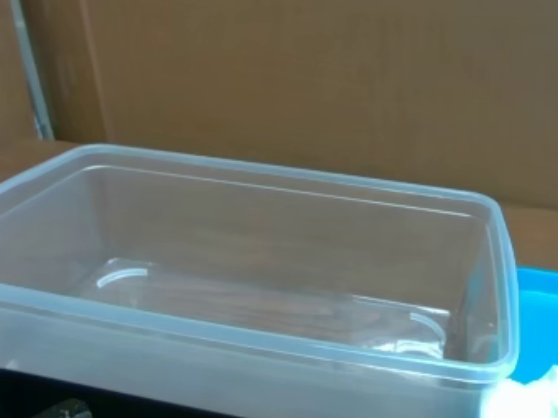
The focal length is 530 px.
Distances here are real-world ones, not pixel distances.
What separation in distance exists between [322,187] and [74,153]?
189 mm

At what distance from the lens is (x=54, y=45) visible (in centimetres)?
71.7

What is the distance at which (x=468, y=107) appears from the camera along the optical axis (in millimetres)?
554

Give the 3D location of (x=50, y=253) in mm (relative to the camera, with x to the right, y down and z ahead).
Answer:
(-161, 33, 405)

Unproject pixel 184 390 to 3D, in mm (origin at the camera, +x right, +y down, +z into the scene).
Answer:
(-45, 89, 263)

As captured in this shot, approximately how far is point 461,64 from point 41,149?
0.521m

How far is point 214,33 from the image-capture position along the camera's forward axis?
62.9 cm

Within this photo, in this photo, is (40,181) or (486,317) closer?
(486,317)

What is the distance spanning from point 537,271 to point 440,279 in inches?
3.97

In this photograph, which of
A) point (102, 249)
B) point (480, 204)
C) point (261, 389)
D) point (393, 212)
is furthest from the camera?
point (102, 249)

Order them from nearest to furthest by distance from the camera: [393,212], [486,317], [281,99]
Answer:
[486,317], [393,212], [281,99]

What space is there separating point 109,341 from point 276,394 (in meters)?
0.082

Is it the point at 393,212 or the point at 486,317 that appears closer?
the point at 486,317

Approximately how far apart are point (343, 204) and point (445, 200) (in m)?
0.072

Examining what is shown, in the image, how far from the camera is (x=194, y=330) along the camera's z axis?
0.239m

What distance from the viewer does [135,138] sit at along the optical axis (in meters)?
0.730

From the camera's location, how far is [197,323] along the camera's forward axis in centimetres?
24.1

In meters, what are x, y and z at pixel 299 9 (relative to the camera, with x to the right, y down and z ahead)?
(0.024, -0.211, 0.580)

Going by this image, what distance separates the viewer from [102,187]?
0.436 meters

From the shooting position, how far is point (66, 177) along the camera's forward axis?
0.414 m

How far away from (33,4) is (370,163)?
0.452 m

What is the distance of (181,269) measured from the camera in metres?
0.451

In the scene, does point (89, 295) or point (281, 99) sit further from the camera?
point (281, 99)
